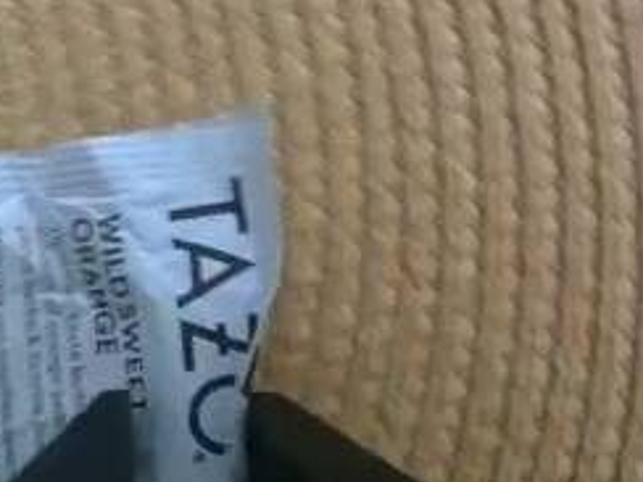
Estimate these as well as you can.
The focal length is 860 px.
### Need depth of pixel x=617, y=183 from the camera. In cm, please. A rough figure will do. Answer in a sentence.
The distance between the lens and pixel x=617, y=183 is 13 cm.

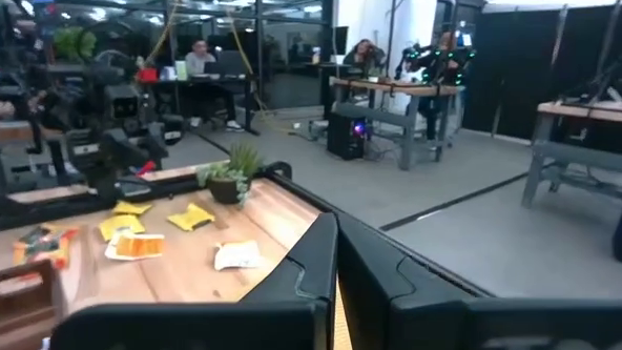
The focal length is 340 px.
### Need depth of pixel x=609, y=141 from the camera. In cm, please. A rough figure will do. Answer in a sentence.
The distance between the lens and pixel x=609, y=141 is 236 cm.

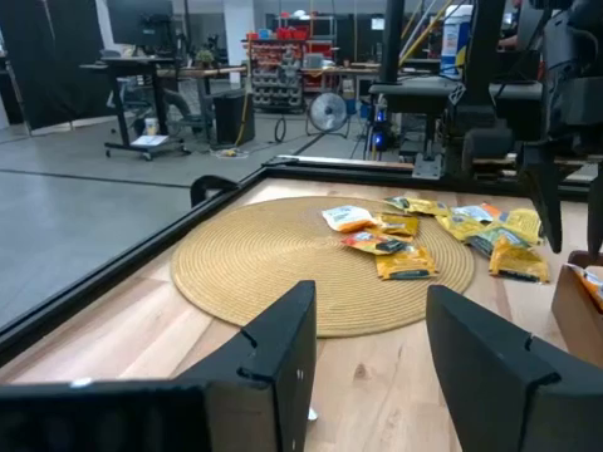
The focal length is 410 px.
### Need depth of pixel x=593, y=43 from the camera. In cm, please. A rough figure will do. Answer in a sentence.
The distance between the lens and pixel x=593, y=43 is 28 cm.

